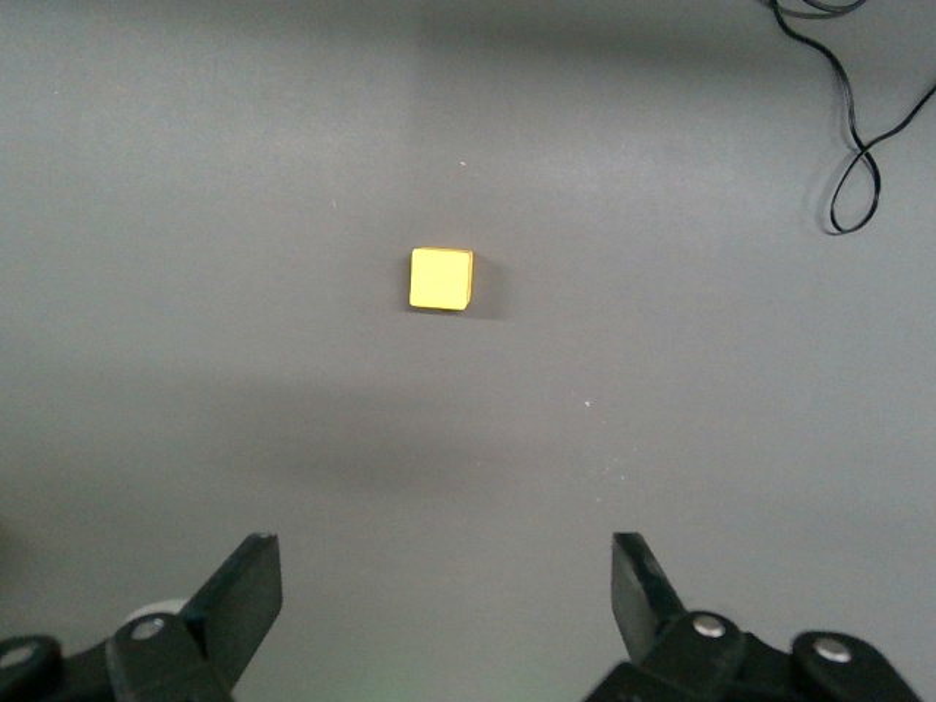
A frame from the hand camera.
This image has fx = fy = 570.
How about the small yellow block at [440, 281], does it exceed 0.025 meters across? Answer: Yes.
